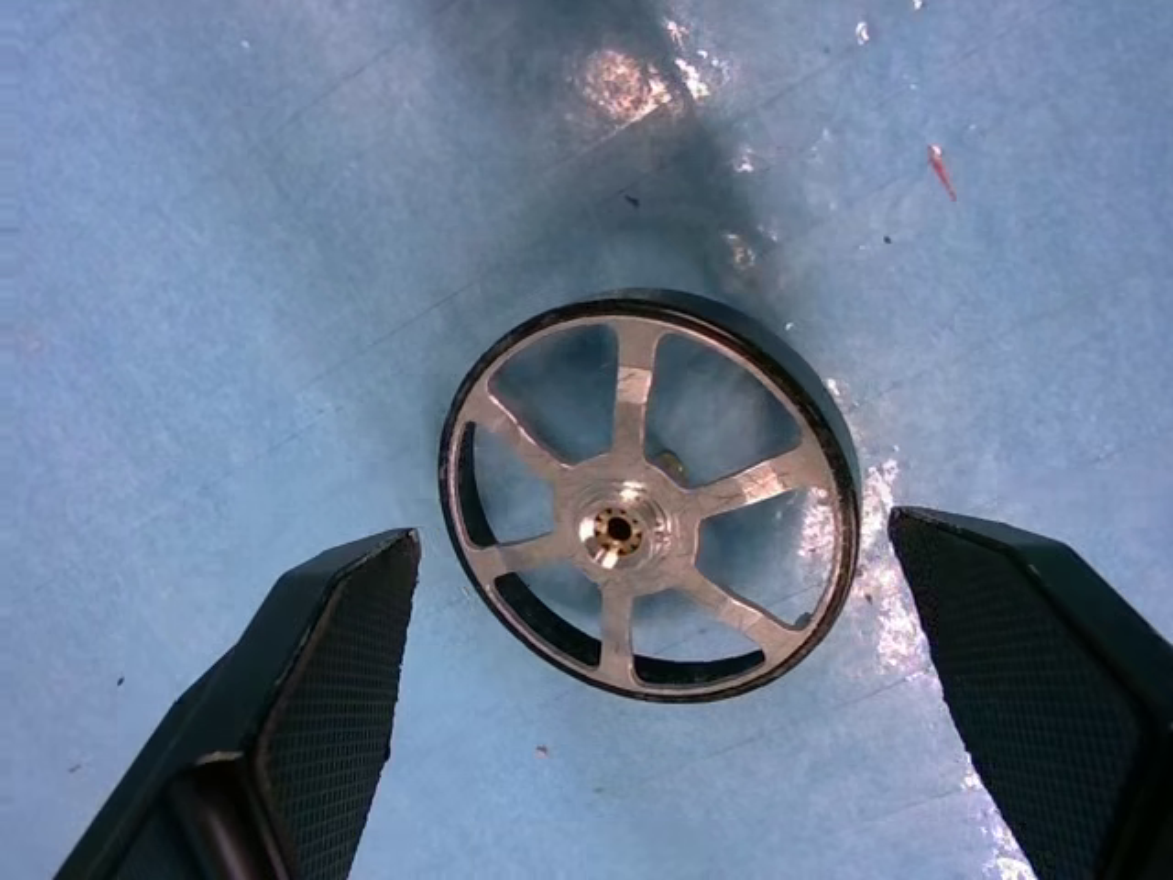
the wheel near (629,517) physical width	81 millimeters
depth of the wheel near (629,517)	134 millimeters
